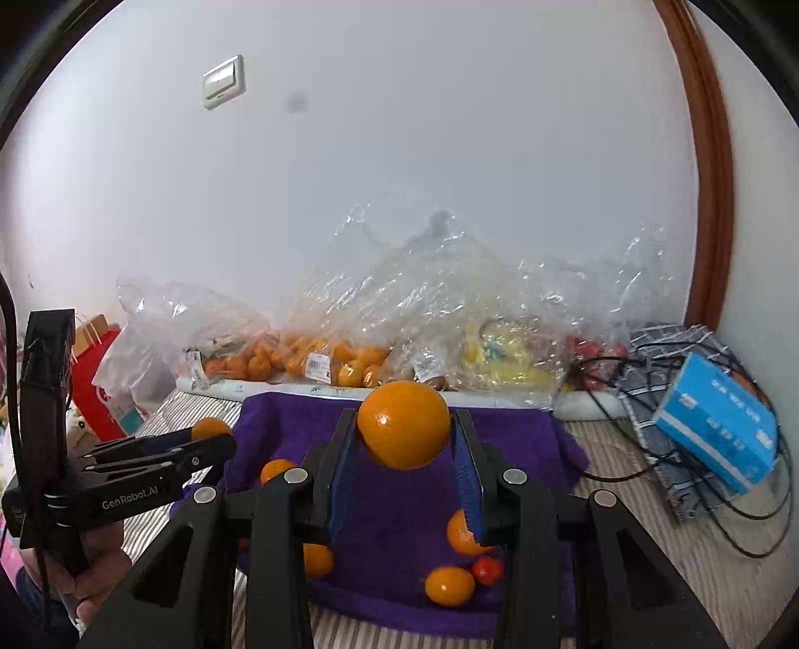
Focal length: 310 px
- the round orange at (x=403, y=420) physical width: 0.033 meters
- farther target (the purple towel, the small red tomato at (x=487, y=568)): the purple towel
